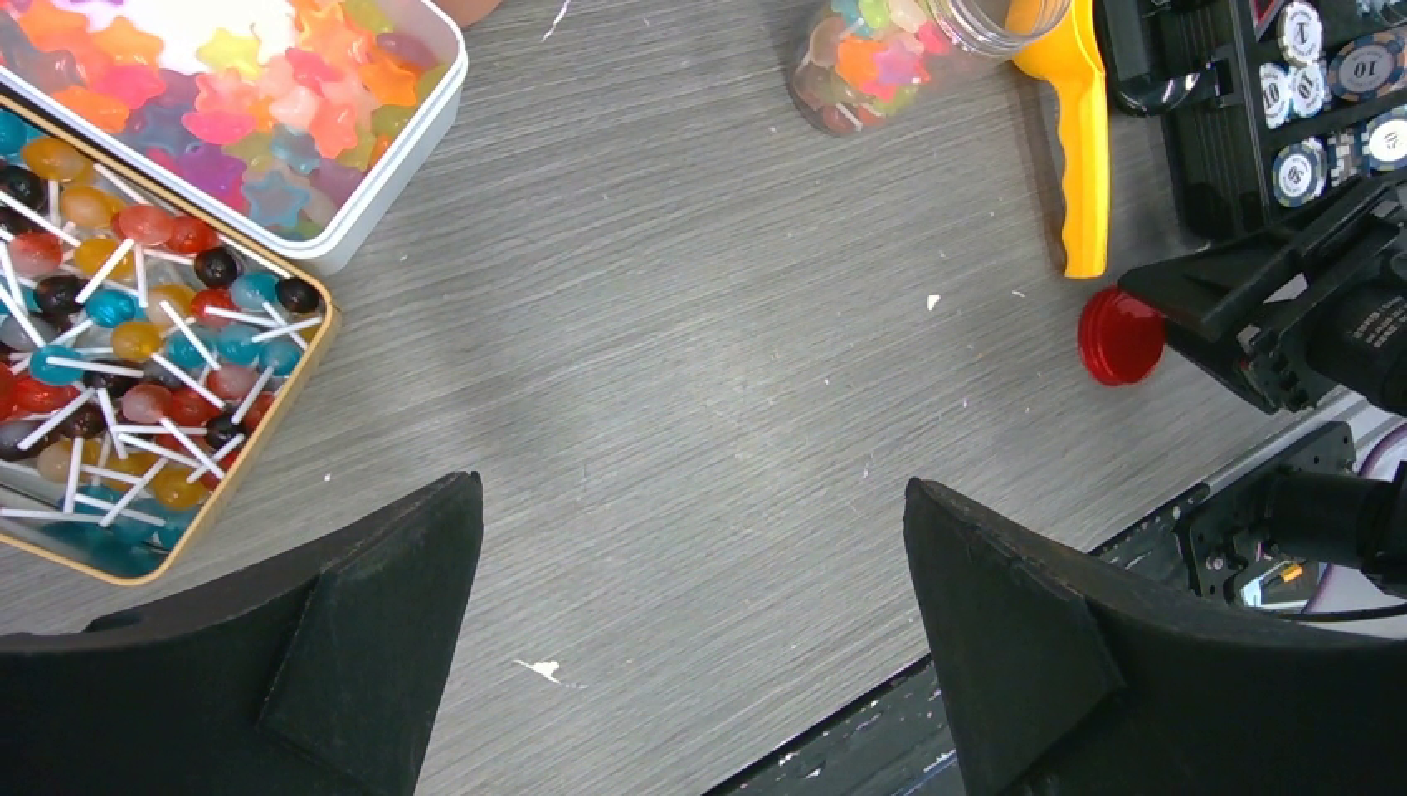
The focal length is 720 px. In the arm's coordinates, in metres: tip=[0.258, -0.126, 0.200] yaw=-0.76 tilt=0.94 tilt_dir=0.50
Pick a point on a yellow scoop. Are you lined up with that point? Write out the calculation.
Yellow scoop: pixel (1062, 62)
Spot straight below the gripper: (535, 445)
Offset right in the image ≈ 0.272 m
Offset up in the image ≈ 0.203 m
Image right, in the arm's axes = (cos(yaw), sin(yaw)) = (cos(-0.76), sin(-0.76)) = (0.725, -0.689)
Image up, in the arm's axes = (-sin(yaw), cos(yaw)) = (0.689, 0.725)
Move = offset right × image right + offset up × image up = 0.272 × (0.725, -0.689) + 0.203 × (0.689, 0.725) = (0.337, -0.040) m
Target = tip + move = (0.258, -0.126) + (0.337, -0.040) = (0.595, -0.166) m
Distance to move = √(0.337² + (-0.040)²) = 0.339 m
Lined up (within 0.02 m)? 0.339 ≥ 0.02, so no
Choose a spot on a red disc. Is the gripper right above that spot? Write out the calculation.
Red disc: pixel (1120, 324)
Spot straight below the gripper: (535, 445)
Offset right in the image ≈ 0.358 m
Offset up in the image ≈ 0.069 m
Image right, in the arm's axes = (cos(yaw), sin(yaw)) = (cos(-0.76), sin(-0.76)) = (0.725, -0.689)
Image up, in the arm's axes = (-sin(yaw), cos(yaw)) = (0.689, 0.725)
Move = offset right × image right + offset up × image up = 0.358 × (0.725, -0.689) + 0.069 × (0.689, 0.725) = (0.307, -0.197) m
Target = tip + move = (0.258, -0.126) + (0.307, -0.197) = (0.565, -0.323) m
Distance to move = √(0.307² + (-0.197)²) = 0.365 m
Lined up (within 0.02 m)? 0.365 ≥ 0.02, so no
